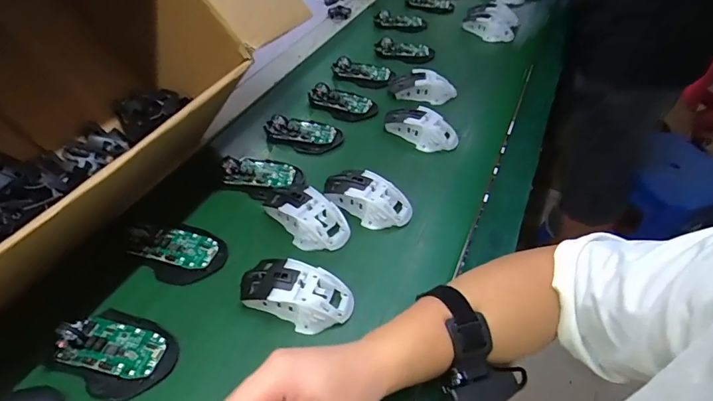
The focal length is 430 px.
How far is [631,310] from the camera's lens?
1.016 ft

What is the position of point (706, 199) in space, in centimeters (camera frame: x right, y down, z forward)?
(84.3, -0.2, 103.3)

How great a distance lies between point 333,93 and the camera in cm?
69.9

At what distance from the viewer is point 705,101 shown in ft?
5.33

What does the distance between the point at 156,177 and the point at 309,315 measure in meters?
0.27

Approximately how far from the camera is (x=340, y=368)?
0.32 meters

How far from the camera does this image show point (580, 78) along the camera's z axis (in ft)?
3.34

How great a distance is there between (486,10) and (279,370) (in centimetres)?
86.2

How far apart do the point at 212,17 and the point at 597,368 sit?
1.765ft

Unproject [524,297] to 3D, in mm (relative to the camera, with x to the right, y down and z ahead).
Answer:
(147, 85, 376)

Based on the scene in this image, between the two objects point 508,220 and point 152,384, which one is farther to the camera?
point 508,220

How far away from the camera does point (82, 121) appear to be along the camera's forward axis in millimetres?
547

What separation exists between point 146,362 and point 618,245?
42.7cm

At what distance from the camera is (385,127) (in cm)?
64.6

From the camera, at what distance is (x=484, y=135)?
1.18 m

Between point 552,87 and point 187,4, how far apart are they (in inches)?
33.21

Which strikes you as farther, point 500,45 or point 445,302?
point 500,45

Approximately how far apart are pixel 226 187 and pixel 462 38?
0.58 metres

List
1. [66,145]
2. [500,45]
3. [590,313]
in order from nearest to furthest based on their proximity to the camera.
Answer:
[590,313], [66,145], [500,45]

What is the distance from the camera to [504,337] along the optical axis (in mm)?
379

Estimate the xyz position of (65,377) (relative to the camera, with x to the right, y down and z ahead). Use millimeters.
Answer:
(-260, 158, 382)

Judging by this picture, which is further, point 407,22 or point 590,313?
point 407,22

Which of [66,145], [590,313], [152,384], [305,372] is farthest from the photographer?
[66,145]
